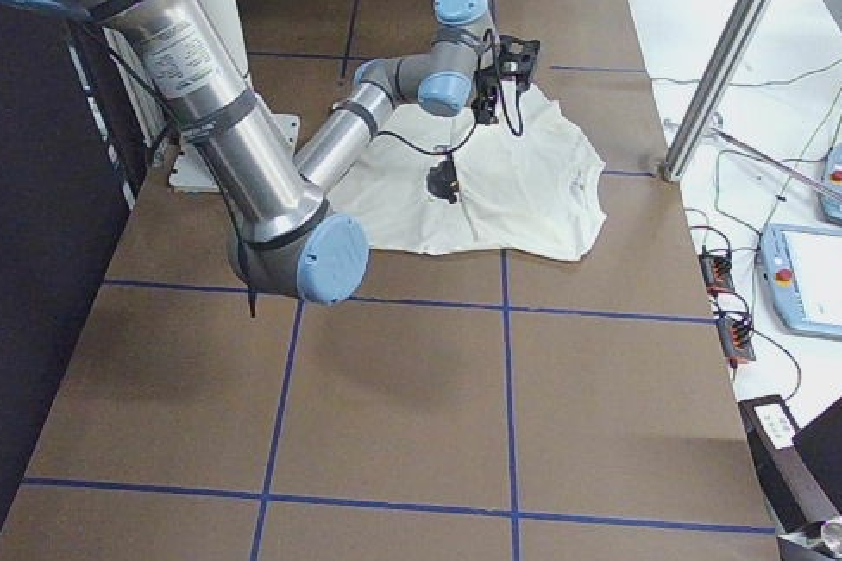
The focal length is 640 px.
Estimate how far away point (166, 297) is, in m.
1.250
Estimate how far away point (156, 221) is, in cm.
135.9
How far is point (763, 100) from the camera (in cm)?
178.4
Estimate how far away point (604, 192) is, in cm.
142.3
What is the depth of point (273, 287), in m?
0.839
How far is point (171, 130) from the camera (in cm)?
142.1
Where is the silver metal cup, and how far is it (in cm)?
(834, 537), 106.7 cm
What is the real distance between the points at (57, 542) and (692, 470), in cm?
101.6
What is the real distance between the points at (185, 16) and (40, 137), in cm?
59.4
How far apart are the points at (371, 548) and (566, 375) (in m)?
0.462
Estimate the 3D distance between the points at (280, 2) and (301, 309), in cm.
112.3
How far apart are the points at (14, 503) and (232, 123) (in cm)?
74.5
